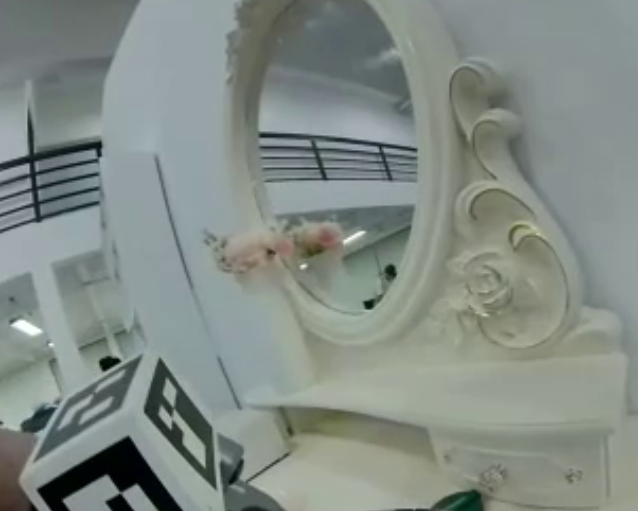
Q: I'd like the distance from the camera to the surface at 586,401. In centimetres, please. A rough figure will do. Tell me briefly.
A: About 17cm from the camera.
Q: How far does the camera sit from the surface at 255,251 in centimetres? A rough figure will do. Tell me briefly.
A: Depth: 61cm.
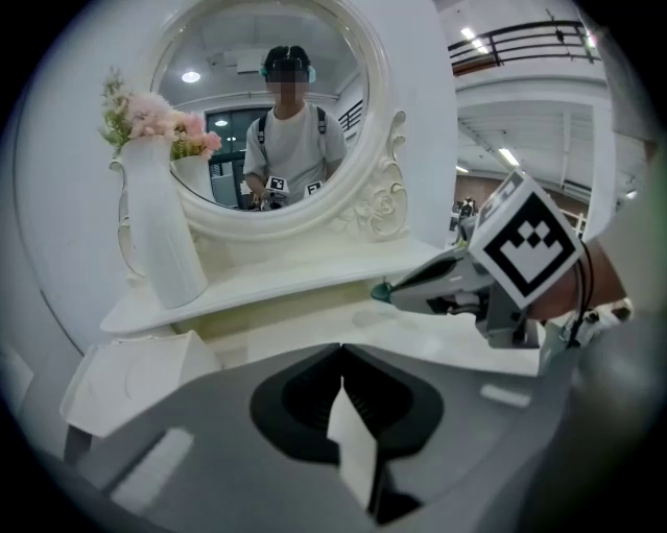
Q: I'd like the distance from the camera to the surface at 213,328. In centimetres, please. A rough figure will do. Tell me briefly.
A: About 26cm from the camera.
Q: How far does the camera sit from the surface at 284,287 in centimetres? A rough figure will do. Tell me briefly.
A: Depth: 23cm.
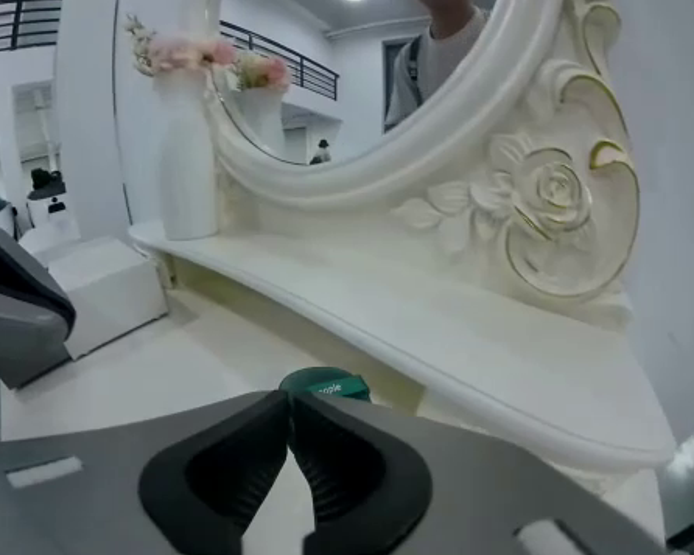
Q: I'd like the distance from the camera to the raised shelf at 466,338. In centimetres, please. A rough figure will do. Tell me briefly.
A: About 16cm from the camera.
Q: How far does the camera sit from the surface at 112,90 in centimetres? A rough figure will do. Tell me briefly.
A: Depth: 51cm.
